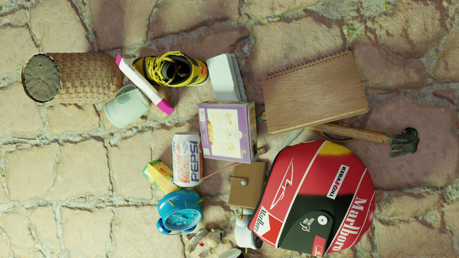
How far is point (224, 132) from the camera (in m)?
0.786
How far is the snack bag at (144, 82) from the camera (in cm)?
86.5
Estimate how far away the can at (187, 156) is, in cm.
86.9
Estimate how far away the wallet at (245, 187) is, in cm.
83.1
